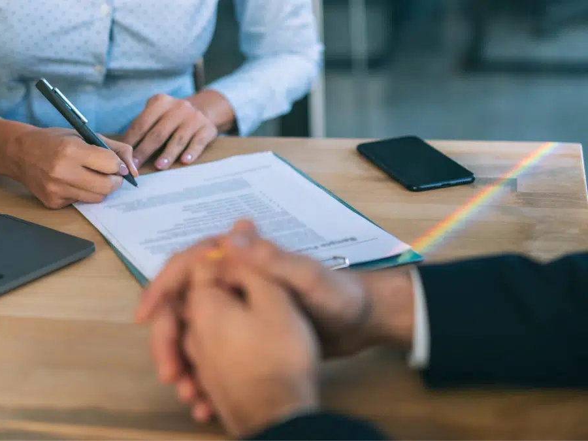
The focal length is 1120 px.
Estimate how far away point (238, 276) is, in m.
0.75
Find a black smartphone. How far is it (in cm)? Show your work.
Pixel: (415, 163)
Edge pixels: (357, 146), (473, 180)
Size in pixels = sqrt((473 - 357)^2 + (180 - 146)^2) = 121 px
Actual size: about 12.2 cm
Depth = focal length * actual size / size in pixels = 1120 * 12.2 / 121 = 112.9 cm
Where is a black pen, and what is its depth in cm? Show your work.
Pixel: (75, 118)
Edge pixels: (38, 80), (138, 186)
Size in pixels = sqrt((138 - 38)^2 + (186 - 80)^2) = 146 px
Actual size: about 14.1 cm
Depth = focal length * actual size / size in pixels = 1120 * 14.1 / 146 = 108.2 cm
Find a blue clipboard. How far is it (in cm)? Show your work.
Pixel: (362, 266)
Edge pixels: (110, 247), (416, 252)
Size in pixels = sqrt((416 - 110)^2 + (252 - 247)^2) = 306 px
Actual size: about 25.0 cm
Depth = focal length * actual size / size in pixels = 1120 * 25.0 / 306 = 91.5 cm
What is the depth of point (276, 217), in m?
1.00
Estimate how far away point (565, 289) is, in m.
0.79
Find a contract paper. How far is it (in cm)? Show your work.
Pixel: (228, 202)
Edge pixels: (76, 206), (408, 246)
Size in pixels = sqrt((408 - 76)^2 + (246 - 206)^2) = 334 px
Actual size: about 30.2 cm
Depth = focal length * actual size / size in pixels = 1120 * 30.2 / 334 = 101.3 cm
